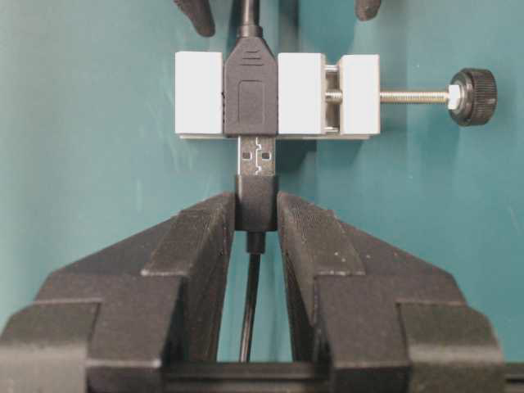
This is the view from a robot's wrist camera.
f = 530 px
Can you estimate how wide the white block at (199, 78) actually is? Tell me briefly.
Just about 1.4cm.
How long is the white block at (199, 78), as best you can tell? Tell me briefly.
It's 2.4cm long.
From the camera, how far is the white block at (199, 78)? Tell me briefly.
15.6cm from the camera.
